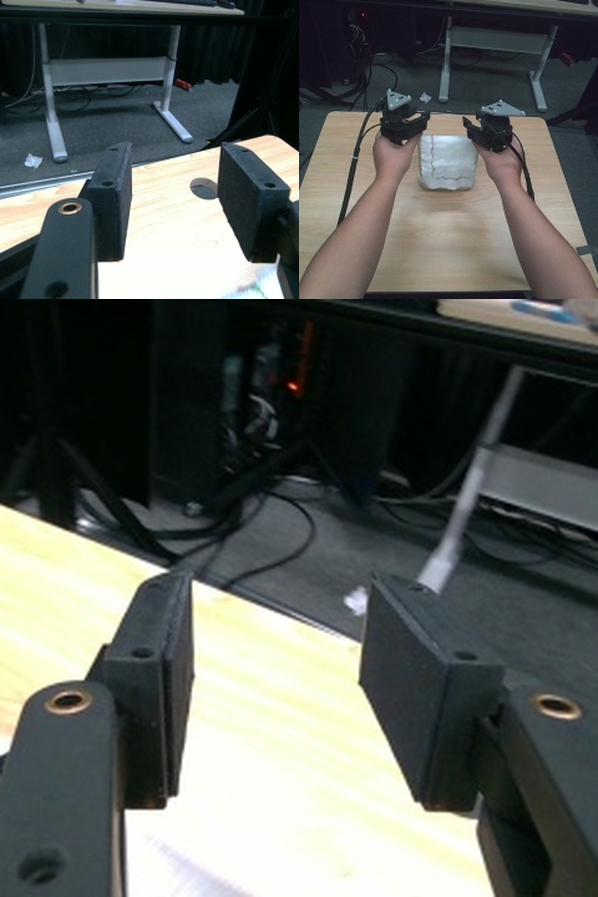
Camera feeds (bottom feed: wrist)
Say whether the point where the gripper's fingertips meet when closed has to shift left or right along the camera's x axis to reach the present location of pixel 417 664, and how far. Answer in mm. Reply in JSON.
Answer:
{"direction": "right", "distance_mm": 22}

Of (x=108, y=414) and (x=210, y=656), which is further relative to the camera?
(x=108, y=414)

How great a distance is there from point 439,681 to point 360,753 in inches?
11.76

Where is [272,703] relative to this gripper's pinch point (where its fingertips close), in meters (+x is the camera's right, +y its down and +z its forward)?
(-0.015, 0.069, 0.272)

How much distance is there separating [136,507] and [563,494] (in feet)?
3.938

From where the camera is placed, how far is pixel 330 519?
180.6 centimetres

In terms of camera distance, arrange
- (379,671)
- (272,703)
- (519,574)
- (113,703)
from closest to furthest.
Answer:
(113,703)
(379,671)
(272,703)
(519,574)

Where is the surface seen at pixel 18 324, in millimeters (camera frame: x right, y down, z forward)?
(-651, -637, 1185)

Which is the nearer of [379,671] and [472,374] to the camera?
[379,671]

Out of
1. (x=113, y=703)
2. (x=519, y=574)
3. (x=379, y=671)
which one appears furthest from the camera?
(x=519, y=574)

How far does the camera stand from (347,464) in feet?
5.494

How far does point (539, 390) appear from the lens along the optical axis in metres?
1.563

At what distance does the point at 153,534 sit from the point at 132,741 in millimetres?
1567

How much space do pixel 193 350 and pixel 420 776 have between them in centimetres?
140.7

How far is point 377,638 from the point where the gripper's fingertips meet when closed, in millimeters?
22

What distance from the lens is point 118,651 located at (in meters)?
0.074

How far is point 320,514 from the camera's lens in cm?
181.7

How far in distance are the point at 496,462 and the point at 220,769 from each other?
53.47 inches

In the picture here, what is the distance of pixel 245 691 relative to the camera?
0.390 m

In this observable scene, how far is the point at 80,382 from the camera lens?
132.9 cm

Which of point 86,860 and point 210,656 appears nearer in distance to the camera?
point 86,860

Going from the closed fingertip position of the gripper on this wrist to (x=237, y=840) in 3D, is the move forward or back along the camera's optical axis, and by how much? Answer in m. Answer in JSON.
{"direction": "forward", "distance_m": 0.193}

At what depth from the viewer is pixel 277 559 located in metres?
1.583

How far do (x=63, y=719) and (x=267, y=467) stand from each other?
1.839 metres

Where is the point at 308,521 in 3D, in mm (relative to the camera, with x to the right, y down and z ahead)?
(23, -246, 1770)

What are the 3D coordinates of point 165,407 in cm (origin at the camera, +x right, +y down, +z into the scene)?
(-35.7, -50.9, 141.0)

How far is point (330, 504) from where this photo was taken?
1.874 m
